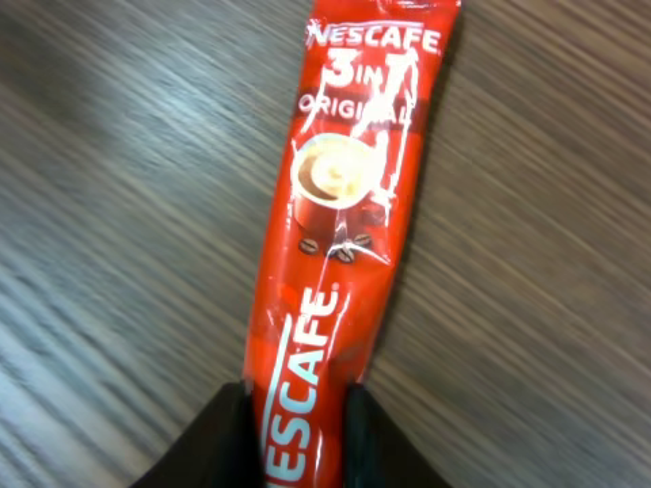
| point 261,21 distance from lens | 11.0 cm |
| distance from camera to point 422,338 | 10.3 cm |
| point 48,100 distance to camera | 10.6 cm |
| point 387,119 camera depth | 9.4 cm |
